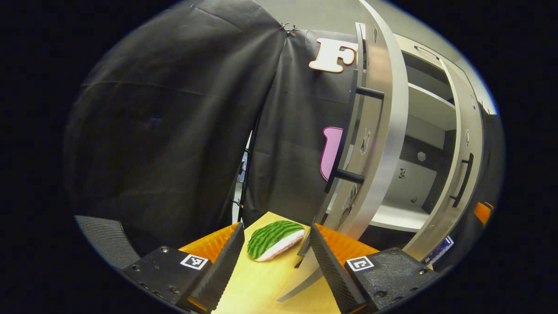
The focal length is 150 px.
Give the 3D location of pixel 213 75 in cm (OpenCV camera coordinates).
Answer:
(-23.3, -33.1, 42.1)

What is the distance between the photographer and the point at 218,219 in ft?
2.267

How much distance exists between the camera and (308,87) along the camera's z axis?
28.24 inches

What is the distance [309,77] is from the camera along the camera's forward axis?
0.708 m

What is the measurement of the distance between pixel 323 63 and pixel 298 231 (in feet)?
3.147

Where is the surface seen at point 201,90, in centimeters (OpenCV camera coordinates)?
(-26.0, -25.4, 40.7)

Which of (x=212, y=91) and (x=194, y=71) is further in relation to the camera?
(x=212, y=91)

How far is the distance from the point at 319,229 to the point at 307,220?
76.7 cm

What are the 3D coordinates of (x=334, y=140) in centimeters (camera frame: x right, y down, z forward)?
(27.2, -9.2, 70.1)

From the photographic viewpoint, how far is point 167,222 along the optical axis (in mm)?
390

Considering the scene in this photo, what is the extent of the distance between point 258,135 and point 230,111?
0.244 metres

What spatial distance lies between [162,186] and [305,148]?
2.177 feet

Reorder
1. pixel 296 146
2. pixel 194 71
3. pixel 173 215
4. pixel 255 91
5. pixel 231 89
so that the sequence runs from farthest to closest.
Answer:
pixel 296 146
pixel 255 91
pixel 231 89
pixel 173 215
pixel 194 71

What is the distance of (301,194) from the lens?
2.577 feet

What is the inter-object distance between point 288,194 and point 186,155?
57.9 centimetres

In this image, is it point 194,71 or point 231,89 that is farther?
point 231,89

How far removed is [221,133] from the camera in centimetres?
56.5

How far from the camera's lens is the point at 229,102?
53.6 centimetres

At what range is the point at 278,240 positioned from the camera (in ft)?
1.512

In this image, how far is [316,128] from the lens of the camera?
729 mm

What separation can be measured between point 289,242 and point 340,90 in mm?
827

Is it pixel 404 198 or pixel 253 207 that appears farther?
pixel 253 207

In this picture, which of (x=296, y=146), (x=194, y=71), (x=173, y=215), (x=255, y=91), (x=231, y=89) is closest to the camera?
(x=194, y=71)
